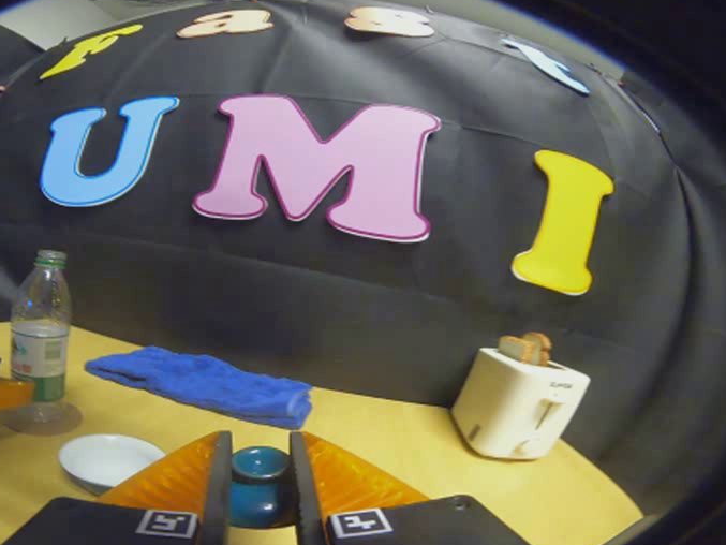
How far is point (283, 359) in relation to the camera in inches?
20.08

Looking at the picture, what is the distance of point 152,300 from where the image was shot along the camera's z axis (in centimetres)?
49.0

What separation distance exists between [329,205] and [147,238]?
325mm

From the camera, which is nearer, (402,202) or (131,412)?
(131,412)

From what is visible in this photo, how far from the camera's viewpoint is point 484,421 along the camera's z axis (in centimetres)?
36.3

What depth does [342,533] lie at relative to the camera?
0.170 ft

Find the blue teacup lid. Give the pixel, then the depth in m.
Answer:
(258, 465), 0.102 m

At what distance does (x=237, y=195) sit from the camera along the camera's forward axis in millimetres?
487

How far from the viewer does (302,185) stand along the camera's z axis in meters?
0.492

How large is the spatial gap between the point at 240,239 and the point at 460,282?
36.3cm

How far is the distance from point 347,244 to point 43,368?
0.442 metres

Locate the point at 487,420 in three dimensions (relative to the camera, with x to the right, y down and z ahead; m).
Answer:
(0.182, 0.198, 0.359)

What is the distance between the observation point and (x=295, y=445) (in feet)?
0.379

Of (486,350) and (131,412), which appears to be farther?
(486,350)

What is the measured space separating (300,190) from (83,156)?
504 millimetres

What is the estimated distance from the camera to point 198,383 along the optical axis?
395mm

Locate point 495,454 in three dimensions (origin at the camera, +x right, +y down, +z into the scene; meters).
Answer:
(0.209, 0.251, 0.341)
